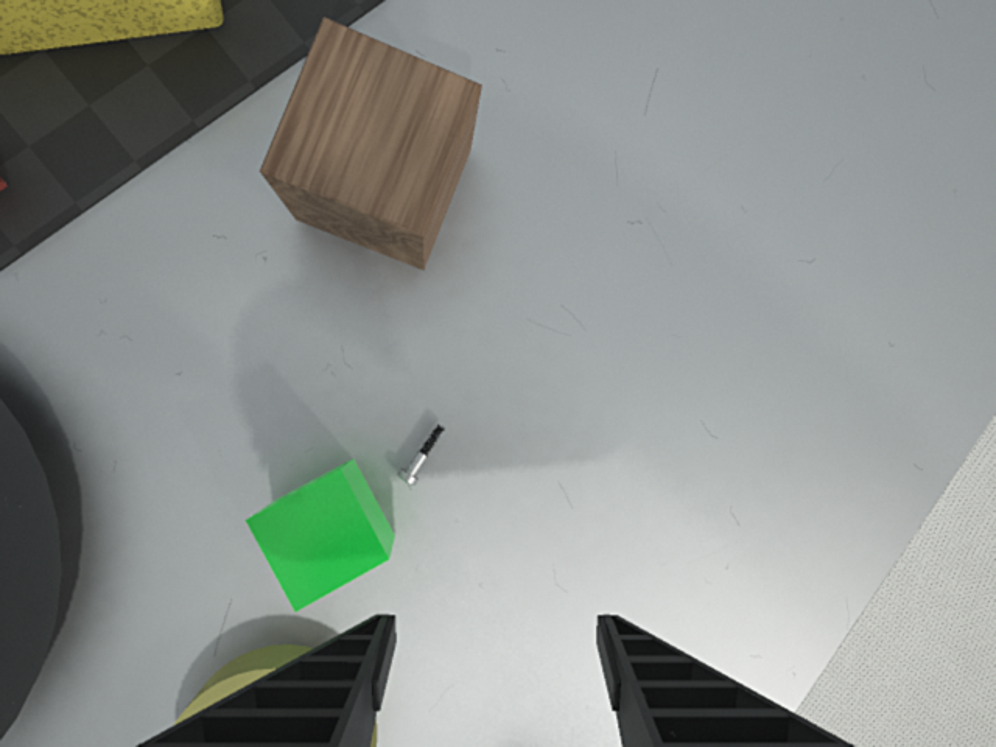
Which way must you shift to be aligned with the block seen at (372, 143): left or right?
left
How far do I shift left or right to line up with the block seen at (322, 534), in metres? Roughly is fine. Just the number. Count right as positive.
-0.05
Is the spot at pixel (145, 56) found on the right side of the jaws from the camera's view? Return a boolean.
false
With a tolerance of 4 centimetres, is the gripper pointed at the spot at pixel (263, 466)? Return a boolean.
false
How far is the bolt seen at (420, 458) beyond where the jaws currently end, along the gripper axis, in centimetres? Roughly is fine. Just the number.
7
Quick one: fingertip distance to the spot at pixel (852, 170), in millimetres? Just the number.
222
